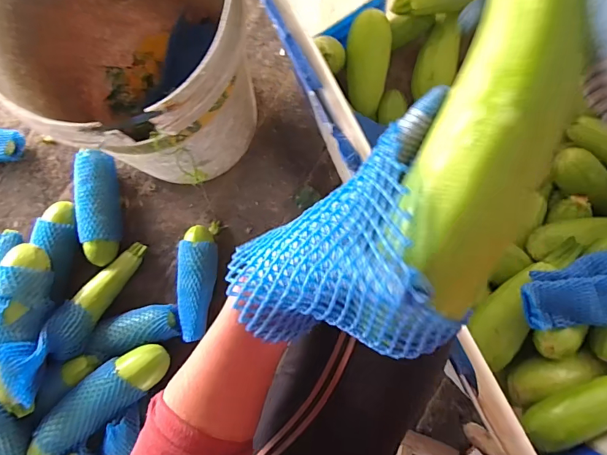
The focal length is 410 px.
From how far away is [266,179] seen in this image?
2.629 ft

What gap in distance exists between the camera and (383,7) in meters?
0.69

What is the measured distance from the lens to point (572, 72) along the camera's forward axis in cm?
19.5

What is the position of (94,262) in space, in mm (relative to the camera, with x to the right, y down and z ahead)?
(-370, 61, 709)

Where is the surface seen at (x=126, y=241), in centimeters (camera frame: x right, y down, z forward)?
(-33.1, 2.6, 74.9)

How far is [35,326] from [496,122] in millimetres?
700

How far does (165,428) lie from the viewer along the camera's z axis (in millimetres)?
301

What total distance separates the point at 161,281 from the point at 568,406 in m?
0.64

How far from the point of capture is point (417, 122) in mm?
234

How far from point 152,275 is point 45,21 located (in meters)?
0.43

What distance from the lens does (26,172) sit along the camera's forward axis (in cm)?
76.3

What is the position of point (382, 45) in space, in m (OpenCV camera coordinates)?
(0.127, -0.294, 0.662)

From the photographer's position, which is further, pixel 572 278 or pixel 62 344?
pixel 62 344

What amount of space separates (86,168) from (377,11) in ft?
1.83

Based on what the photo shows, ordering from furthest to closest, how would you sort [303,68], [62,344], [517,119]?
[62,344] > [303,68] > [517,119]

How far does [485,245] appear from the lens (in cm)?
21.8

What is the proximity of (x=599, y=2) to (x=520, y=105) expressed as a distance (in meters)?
0.05

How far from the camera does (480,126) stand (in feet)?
0.66

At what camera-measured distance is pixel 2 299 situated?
611 millimetres

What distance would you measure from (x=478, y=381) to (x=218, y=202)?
53.7cm

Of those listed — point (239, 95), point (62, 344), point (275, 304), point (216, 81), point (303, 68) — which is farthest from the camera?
point (62, 344)

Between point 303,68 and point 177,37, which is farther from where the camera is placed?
point 177,37

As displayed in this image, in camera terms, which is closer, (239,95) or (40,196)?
(239,95)
